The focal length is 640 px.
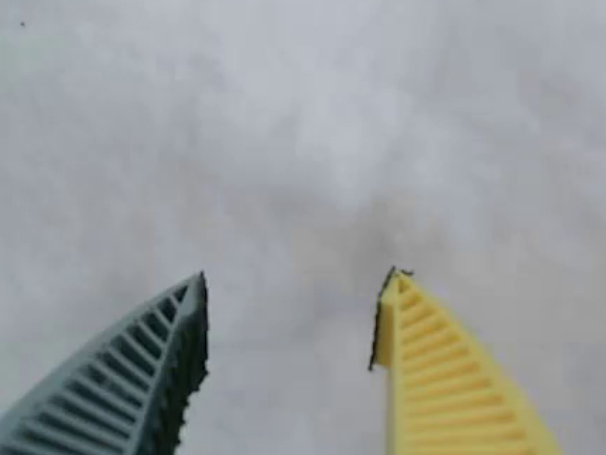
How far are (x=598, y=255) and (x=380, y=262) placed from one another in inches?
1.84

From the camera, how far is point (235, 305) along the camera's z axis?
0.146 m

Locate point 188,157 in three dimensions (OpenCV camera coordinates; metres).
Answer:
(-0.026, -0.016, 0.143)

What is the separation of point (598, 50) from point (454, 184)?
1.65 inches

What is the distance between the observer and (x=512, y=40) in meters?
0.142

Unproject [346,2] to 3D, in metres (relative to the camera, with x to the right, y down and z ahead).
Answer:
(0.010, -0.050, 0.141)

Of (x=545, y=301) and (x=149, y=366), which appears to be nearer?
(x=149, y=366)

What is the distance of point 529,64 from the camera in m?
0.142

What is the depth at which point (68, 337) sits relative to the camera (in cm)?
14.7

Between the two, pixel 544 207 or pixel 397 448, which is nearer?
pixel 397 448

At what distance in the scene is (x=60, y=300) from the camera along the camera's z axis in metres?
0.146

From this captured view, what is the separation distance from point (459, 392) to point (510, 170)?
6.2 centimetres

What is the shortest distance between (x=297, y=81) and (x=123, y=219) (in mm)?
51

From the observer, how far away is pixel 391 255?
0.145m

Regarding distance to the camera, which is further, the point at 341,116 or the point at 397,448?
the point at 341,116

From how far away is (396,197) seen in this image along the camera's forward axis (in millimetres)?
144

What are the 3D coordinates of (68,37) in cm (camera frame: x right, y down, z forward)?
(-5.4, -4.4, 14.1)

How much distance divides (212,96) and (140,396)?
0.239 ft

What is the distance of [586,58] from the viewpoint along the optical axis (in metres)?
0.142

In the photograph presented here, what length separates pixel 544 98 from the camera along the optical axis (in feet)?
0.469
